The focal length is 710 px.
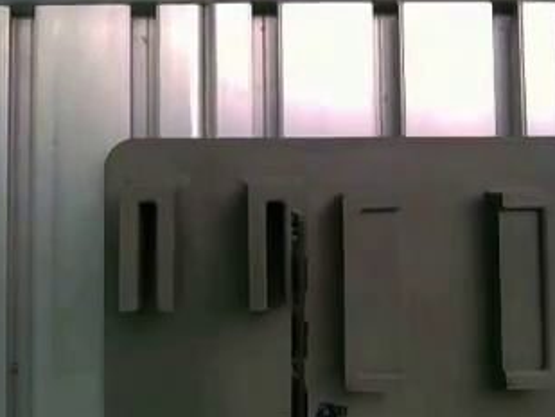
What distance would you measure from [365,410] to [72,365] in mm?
92

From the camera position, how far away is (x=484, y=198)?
0.224 m

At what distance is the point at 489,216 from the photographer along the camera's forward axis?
22.5cm

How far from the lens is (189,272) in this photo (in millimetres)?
220

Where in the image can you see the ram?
(297, 299)

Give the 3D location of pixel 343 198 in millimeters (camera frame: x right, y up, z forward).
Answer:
(20, 3, 214)

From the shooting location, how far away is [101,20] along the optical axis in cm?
22.1

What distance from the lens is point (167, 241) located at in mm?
203

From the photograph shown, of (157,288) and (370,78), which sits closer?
(157,288)

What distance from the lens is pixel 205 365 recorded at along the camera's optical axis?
8.75 inches

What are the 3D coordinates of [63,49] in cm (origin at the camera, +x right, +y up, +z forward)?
(-6.8, 5.1, 22.0)

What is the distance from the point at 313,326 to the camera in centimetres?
22.3

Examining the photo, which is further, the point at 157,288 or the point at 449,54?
the point at 449,54

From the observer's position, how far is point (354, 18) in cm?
22.6

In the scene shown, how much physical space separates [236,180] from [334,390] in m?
0.071

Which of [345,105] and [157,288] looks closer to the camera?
[157,288]

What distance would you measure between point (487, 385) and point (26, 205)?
0.154 meters

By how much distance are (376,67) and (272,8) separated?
0.039 metres
